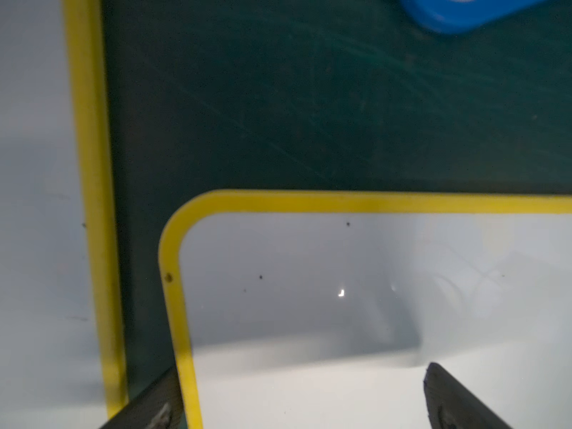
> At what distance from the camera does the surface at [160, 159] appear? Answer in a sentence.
Measured from the camera, the surface at [160, 159] is 7.2 centimetres away.
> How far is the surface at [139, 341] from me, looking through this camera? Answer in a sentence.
Relative to the camera, the surface at [139, 341] sits at a depth of 8.9 centimetres.
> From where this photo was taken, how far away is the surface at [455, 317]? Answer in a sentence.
The distance from the camera to the surface at [455, 317] comes out to 9.0 centimetres.
